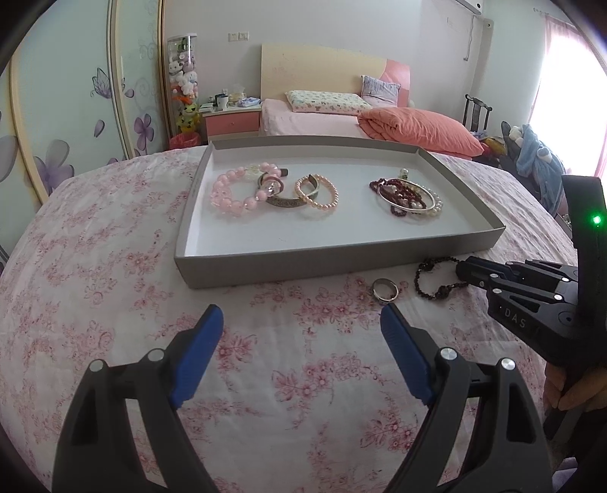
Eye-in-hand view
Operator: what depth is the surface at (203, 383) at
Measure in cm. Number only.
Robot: 11.1
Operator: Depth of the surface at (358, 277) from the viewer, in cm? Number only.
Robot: 17.5
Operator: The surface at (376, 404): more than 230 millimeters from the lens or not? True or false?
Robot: false
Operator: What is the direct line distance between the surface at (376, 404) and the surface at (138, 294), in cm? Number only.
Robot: 18.3
